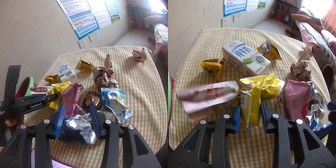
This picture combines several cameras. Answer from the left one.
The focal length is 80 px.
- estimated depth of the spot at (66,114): 16.7 cm.
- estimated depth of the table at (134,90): 18.9 cm.
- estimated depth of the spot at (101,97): 18.5 cm.
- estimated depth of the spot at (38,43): 51.3 cm.
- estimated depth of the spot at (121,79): 22.7 cm.
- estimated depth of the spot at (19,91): 44.0 cm.
